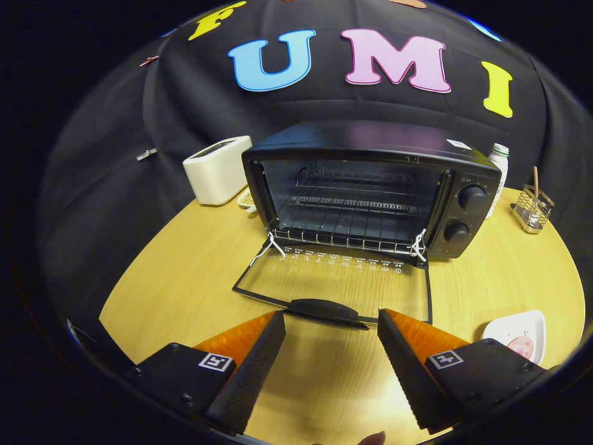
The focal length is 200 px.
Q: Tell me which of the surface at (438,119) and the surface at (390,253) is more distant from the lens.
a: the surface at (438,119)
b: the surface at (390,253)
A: a
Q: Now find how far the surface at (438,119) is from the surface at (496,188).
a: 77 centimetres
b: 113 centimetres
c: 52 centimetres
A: c
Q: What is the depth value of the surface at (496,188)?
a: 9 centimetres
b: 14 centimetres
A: b
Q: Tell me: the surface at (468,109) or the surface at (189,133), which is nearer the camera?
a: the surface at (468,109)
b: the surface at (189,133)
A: a
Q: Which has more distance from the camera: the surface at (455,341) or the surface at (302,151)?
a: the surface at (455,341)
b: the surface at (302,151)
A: b
